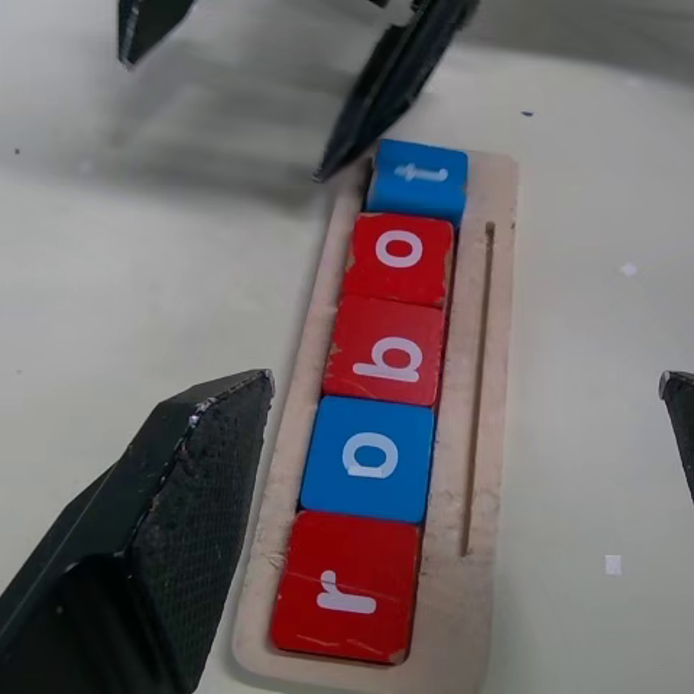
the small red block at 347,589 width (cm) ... 3
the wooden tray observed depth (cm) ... 13
